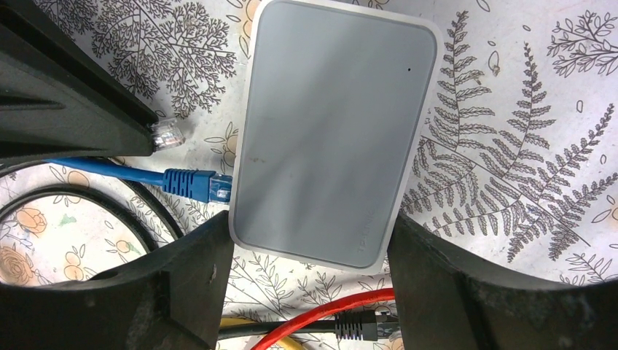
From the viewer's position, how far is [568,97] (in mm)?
128

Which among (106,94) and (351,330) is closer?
(106,94)

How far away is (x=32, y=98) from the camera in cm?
11.5

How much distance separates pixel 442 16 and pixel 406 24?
3.1 centimetres

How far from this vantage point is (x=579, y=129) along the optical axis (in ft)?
0.429

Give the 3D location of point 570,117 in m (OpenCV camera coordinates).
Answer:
(0.108, -0.025, 0.130)

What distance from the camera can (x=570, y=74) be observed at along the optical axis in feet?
0.413

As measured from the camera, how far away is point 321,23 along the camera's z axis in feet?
0.363

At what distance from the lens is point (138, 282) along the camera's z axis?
2.65 inches

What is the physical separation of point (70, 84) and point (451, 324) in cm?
14.8

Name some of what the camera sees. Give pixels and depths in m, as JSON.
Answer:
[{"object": "switch", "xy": [335, 131], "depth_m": 0.120}]

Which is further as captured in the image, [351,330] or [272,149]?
[351,330]

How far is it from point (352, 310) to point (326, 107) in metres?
0.111

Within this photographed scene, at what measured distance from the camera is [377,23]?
0.109m

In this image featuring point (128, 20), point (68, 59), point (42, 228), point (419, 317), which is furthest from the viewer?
point (42, 228)

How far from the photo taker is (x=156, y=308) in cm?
7.4

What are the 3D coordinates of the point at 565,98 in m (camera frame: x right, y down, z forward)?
(0.105, -0.033, 0.128)

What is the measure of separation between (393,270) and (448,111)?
7.2cm
